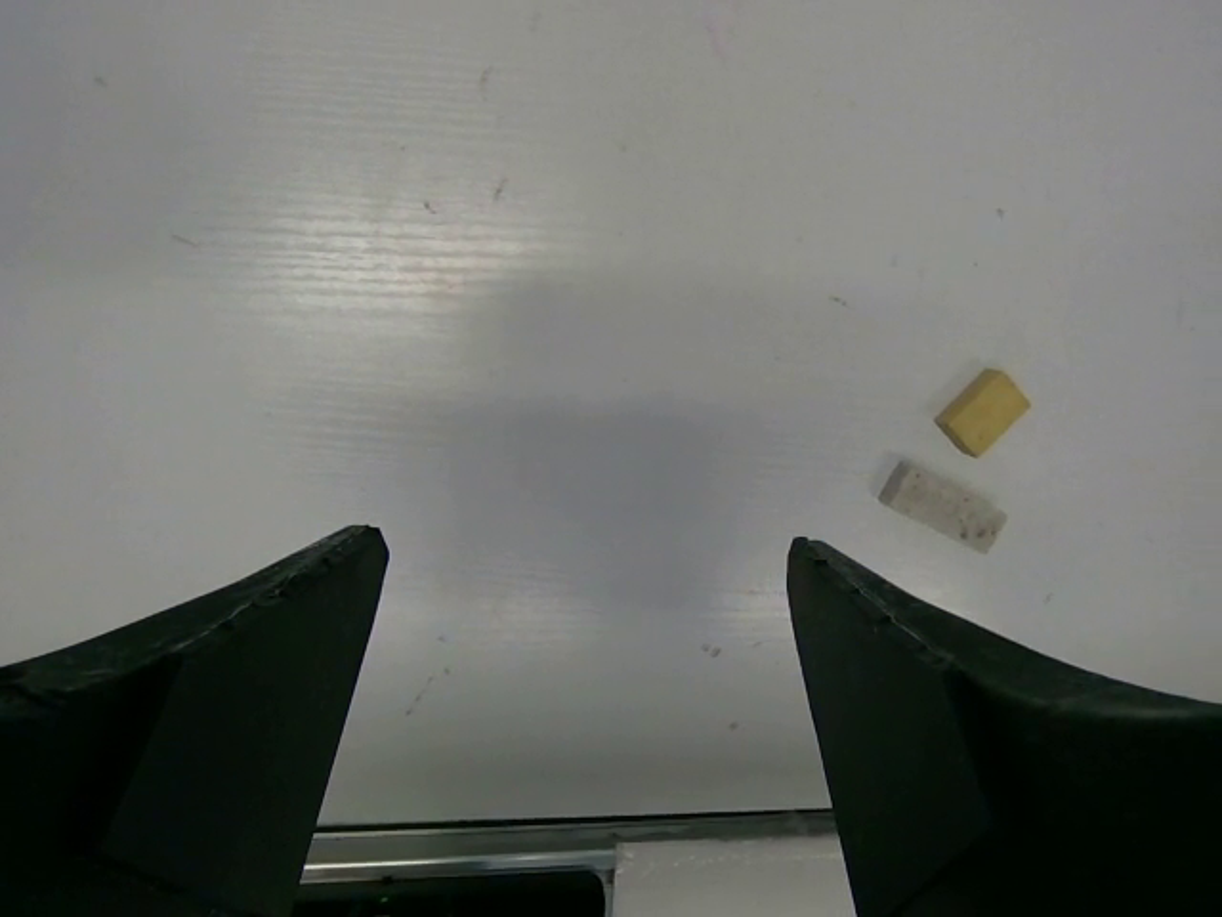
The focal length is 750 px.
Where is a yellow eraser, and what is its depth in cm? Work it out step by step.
Position in the image: (990, 402)
Endpoints: (953, 441), (1012, 382)
Apparent size = sqrt((1012 - 953)^2 + (441 - 382)^2) = 83 px
Actual size: about 3.5 cm
Depth = focal length * actual size / apparent size = 750 * 3.5 / 83 = 31.6 cm
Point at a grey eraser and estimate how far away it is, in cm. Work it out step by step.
Position in the image: (919, 495)
Endpoints: (931, 528), (954, 484)
Apparent size = sqrt((954 - 931)^2 + (528 - 484)^2) = 50 px
Actual size: about 2.1 cm
Depth = focal length * actual size / apparent size = 750 * 2.1 / 50 = 31.5 cm
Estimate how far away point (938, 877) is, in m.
0.08
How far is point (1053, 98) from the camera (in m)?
0.30
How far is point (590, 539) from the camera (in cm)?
31.5
